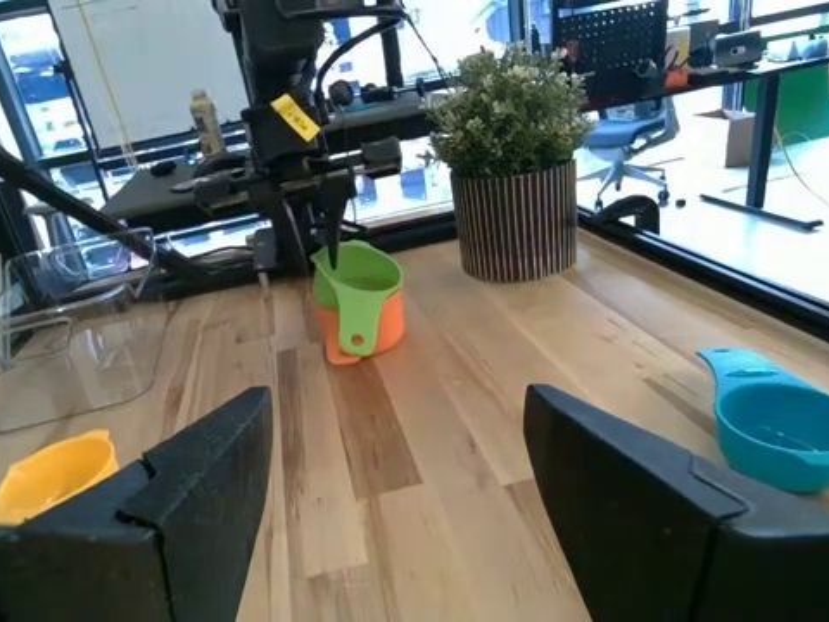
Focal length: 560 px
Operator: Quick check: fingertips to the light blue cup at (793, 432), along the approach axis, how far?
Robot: 173 millimeters
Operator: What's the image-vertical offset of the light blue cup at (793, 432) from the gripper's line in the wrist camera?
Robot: down 116 millimeters
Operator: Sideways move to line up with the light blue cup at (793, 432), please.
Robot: right 237 millimeters
